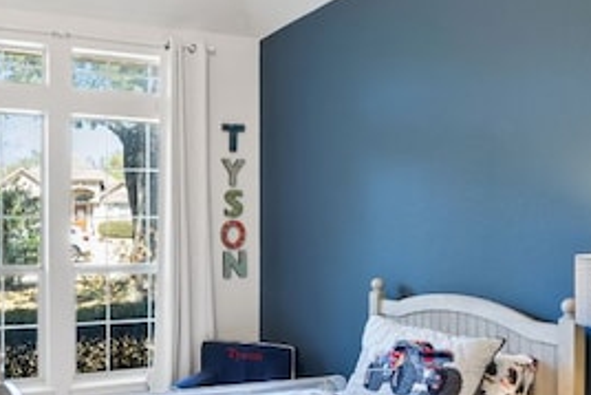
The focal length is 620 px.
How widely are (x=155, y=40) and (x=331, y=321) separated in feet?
7.47

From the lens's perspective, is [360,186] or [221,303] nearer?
[360,186]

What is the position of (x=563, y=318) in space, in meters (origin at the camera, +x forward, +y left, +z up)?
(2.71, -1.00, -0.48)

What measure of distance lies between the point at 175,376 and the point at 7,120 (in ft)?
6.95

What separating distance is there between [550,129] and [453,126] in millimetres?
502

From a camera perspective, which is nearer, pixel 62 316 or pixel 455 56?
pixel 455 56

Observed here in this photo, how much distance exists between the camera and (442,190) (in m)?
3.41

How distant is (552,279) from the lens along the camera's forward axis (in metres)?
2.90

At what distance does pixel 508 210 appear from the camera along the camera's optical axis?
3091 mm

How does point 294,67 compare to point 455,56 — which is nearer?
point 455,56

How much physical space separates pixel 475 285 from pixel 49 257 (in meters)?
2.58

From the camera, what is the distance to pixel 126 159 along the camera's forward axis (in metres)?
4.35

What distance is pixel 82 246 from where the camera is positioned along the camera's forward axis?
4135 millimetres

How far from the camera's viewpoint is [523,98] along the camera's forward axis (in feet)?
10.1

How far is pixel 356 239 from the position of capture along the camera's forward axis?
3.93m

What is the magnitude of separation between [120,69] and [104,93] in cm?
25

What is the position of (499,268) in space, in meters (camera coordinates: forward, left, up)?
(3.12, -0.88, -0.33)

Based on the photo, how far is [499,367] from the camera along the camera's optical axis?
281cm

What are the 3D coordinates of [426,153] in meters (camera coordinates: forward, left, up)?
(3.50, -0.64, 0.22)

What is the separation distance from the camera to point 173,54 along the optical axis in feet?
14.3

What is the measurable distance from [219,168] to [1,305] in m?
1.87
